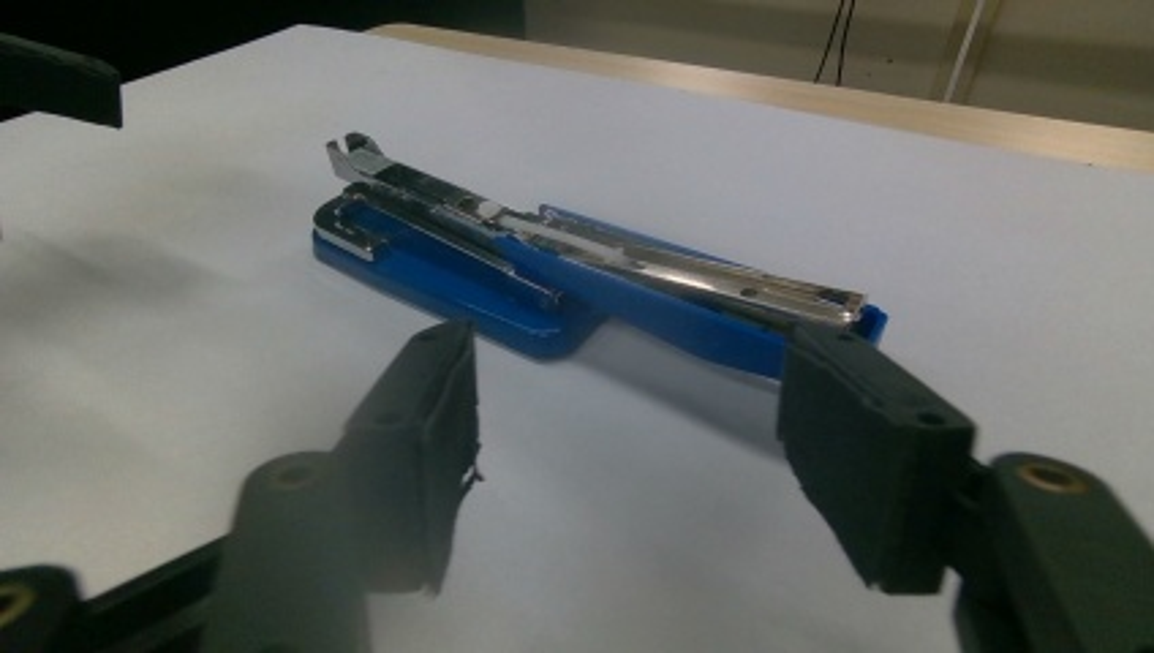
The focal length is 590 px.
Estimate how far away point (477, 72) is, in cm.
40.1
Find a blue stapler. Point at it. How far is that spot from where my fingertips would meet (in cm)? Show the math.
Where the fingertips would meet: pixel (622, 360), depth ≈ 11.2 cm
Blue stapler: pixel (540, 273), depth ≈ 18.6 cm
Forward = object depth − fingertip depth = 18.6 − 11.2 = 7.4 cm
Right of the fingertips ≈ -2.0 cm
Down from the fingertips ≈ -2.3 cm
Distance = √(forward² + right² + down²) = √(7.4² + (-2.0)² + (-2.3)²) = 8.0 cm
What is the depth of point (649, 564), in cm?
13.8
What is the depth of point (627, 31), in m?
1.46
